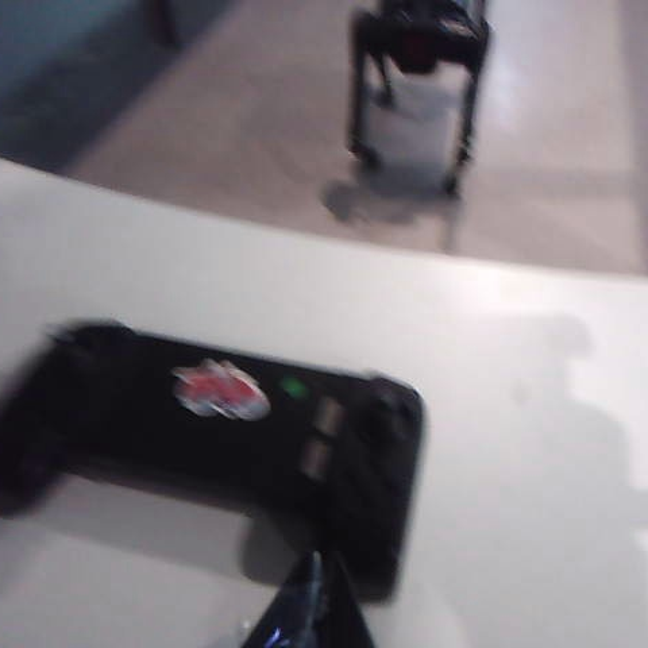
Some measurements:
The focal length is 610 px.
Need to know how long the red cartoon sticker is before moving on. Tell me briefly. Around 1.8 inches, longest side.
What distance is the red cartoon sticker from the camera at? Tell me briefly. I'd say 13.0 inches.
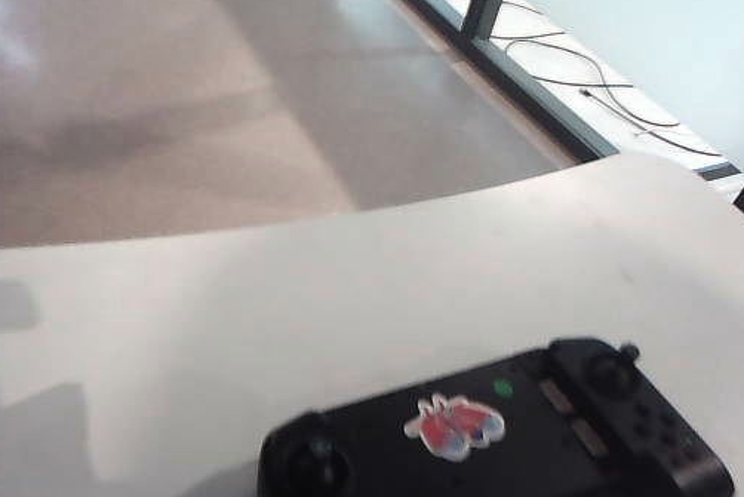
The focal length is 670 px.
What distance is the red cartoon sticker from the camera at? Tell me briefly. I'd say 12.7 inches.
